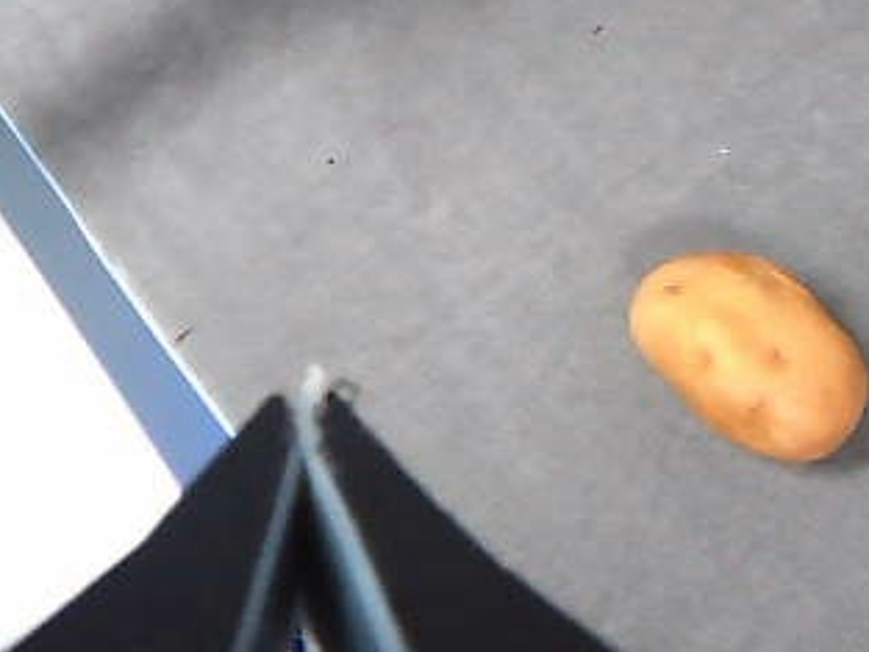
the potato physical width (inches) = 2.4
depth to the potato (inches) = 18.1
